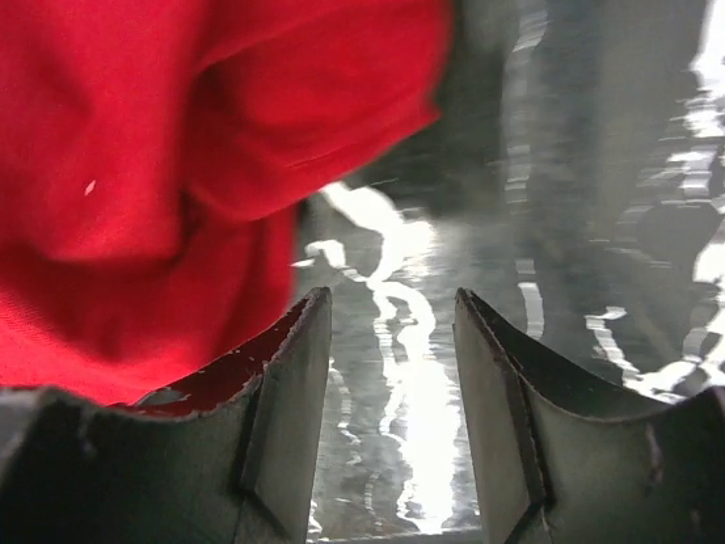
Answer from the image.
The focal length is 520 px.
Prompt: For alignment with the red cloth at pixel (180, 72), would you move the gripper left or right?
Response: left

